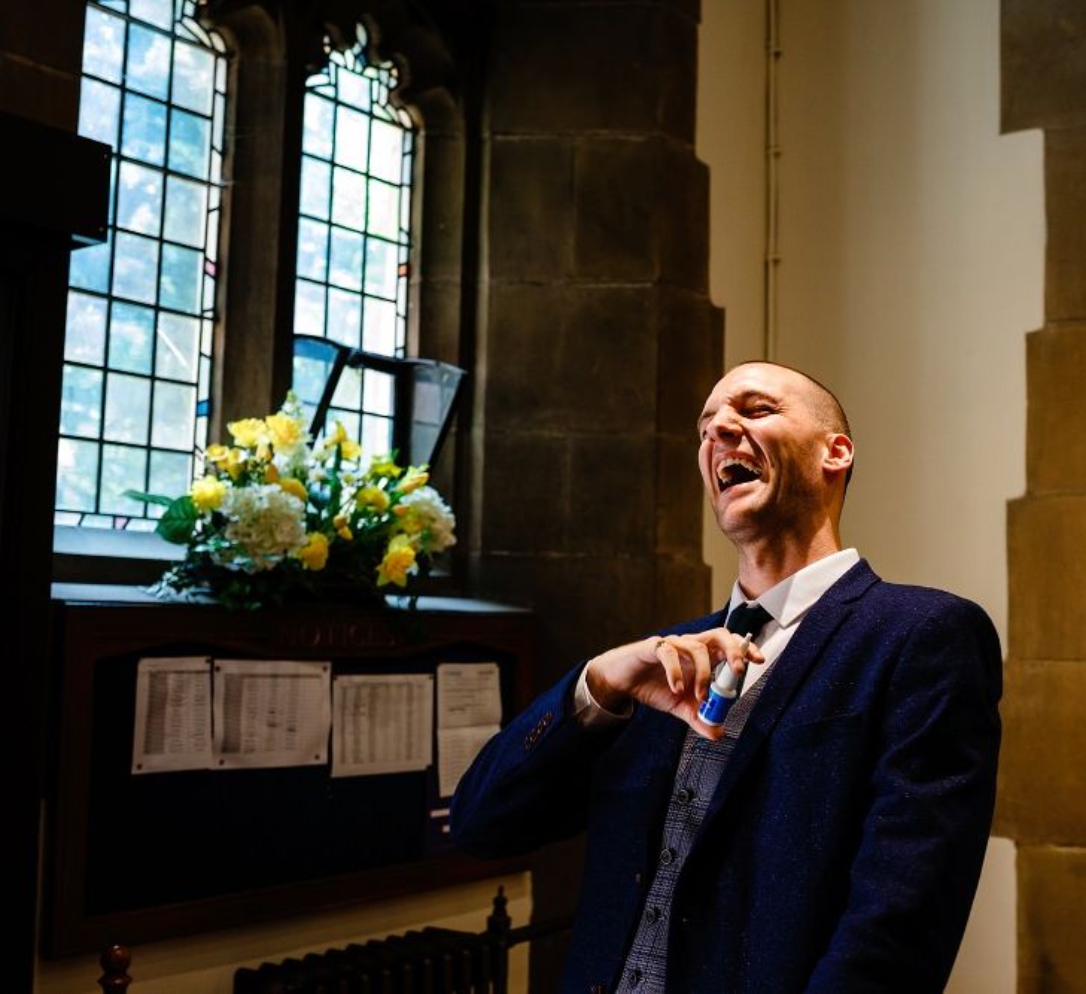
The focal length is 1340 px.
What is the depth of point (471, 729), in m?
3.410
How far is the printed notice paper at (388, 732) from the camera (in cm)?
318.2
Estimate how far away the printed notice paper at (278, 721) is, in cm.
291.6
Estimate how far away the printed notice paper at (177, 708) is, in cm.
272.3
